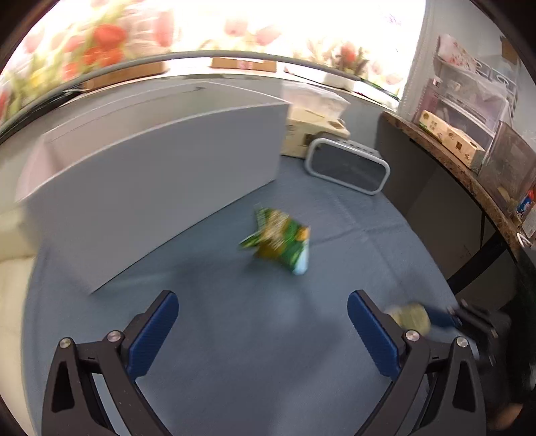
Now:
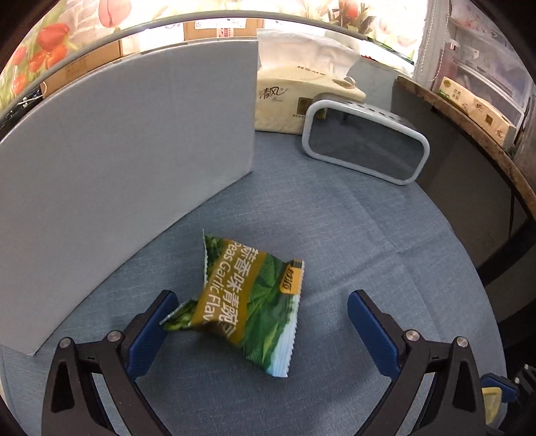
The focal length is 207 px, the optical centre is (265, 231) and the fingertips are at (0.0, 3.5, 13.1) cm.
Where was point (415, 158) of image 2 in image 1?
[380, 176]
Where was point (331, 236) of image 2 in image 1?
[321, 217]
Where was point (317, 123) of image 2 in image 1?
[316, 152]
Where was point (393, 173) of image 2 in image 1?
[365, 186]
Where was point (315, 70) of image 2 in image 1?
[317, 113]
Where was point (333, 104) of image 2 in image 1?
[327, 141]
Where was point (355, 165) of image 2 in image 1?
[340, 181]
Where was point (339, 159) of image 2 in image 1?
[330, 177]
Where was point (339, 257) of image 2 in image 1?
[327, 228]
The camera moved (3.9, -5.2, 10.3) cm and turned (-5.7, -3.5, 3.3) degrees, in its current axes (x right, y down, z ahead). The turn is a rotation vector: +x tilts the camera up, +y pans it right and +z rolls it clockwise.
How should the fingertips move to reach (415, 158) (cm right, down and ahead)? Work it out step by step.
In image 1: (380, 176)
Lens distortion: too large to triangulate
Estimated depth ≈ 16.5 cm
Right of the camera ≈ 15.8 cm
Down from the camera ≈ -7.7 cm
Offset = (right, down, depth) - fingertips = (15.8, -7.7, 16.5) - (0.0, 3.5, 13.1) = (15.8, -11.2, 3.4) cm
Between the fingers? no
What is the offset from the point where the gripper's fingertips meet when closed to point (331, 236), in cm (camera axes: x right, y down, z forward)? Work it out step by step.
In image 1: (321, 217)
Lens distortion: small
Corrected for the turn = (321, 217) rotated by (5.7, 3.5, -3.3) degrees = (334, 192)
Shift in y = 192 - 236 = -44 px
Pixels from centre = 192 - 231 = -39 px
Depth = (focal length × move down - pixels from centre × move ahead) / shift = (207 × (-5.2) - (-39) × 10.3) / (-44) = (-1076.4 - (-401.7)) / (-44) = -674.7 / (-44) = 15.3 cm
Right of the camera ≈ 5.1 cm
Down from the camera ≈ 0.3 cm
Offset = (right, down, depth) - fingertips = (5.1, 0.3, 15.3) - (0.0, 3.5, 13.1) = (5.1, -3.2, 2.2) cm
Between the fingers? no
